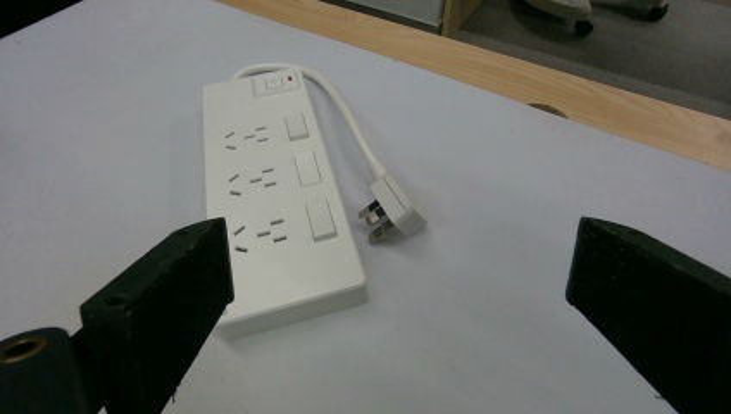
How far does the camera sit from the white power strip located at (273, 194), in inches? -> 9.6 in
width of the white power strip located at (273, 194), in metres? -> 0.083 m
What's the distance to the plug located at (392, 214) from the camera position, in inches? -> 8.8 in
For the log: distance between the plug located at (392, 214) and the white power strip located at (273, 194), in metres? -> 0.079 m
